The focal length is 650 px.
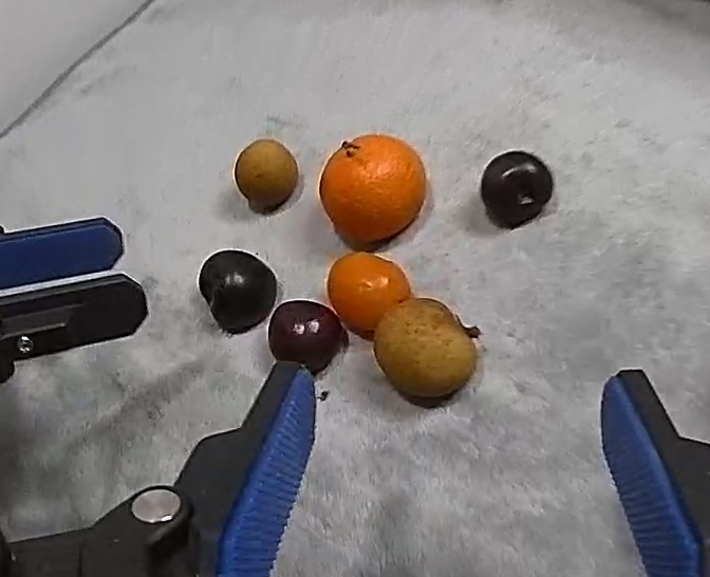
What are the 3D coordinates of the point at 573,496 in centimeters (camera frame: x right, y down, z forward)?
(5.5, 5.6, 15.9)

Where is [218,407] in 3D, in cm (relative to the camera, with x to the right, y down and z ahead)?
(-4.5, 3.9, 20.8)

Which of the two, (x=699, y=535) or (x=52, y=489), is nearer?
(x=699, y=535)

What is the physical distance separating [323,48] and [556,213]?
0.501ft

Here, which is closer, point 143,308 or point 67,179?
point 143,308

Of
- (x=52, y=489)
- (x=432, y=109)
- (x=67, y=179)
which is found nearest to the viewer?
(x=52, y=489)

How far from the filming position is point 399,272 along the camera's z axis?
202 mm

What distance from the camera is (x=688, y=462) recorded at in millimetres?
84

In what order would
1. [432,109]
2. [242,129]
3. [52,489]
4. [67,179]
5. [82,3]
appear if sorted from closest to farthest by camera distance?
1. [52,489]
2. [432,109]
3. [242,129]
4. [67,179]
5. [82,3]

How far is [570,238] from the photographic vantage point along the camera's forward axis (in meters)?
0.20

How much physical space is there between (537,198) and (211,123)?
0.16 meters

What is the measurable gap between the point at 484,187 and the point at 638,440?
12.9 cm

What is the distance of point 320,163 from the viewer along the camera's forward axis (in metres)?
0.26

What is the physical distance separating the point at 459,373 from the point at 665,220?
0.09 meters

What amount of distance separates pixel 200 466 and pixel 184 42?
1.019 ft

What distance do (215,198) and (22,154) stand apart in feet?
0.52

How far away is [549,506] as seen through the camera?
15.9 cm

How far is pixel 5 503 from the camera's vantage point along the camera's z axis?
20.9cm

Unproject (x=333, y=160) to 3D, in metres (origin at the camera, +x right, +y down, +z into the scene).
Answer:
(-0.008, -0.043, 0.219)

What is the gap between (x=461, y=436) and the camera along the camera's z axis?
17.9cm

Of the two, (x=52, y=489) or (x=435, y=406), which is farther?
(x=52, y=489)

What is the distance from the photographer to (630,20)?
0.24 meters

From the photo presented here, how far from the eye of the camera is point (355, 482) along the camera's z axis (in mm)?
180
